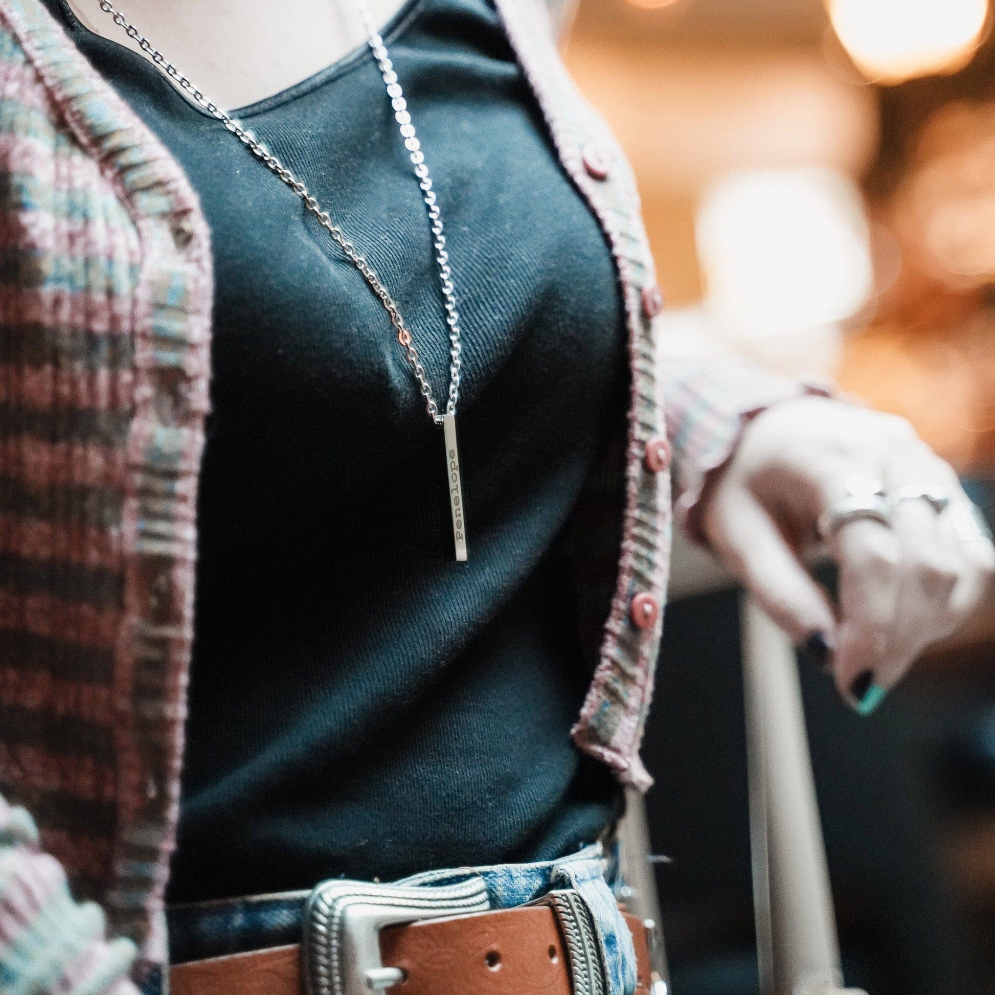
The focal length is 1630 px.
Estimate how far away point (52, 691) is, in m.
0.360
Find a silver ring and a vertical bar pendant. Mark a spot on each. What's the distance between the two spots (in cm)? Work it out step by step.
Silver ring: pixel (854, 513), depth ≈ 44.6 cm
Vertical bar pendant: pixel (455, 487), depth ≈ 42.3 cm
Offset in the image plane ≈ 10.9 cm
Depth offset = 44.6 - 42.3 = 2.3 cm
Distance = sqrt(offset in the image plane^2 + depth offset^2) = sqrt(10.9^2 + 2.3^2) = 11.1 cm
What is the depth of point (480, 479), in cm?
43.2
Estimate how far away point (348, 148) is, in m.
0.435
